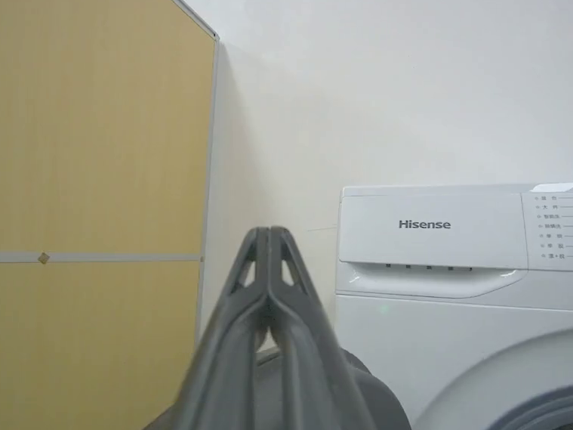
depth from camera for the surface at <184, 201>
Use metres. around 1.002 m
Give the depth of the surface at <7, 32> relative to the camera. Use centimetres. around 55.9 cm
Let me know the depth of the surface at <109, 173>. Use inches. around 30.0 in
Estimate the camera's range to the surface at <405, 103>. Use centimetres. around 90.1 cm
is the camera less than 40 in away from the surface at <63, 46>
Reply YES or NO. YES
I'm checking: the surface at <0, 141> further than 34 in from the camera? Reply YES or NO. NO
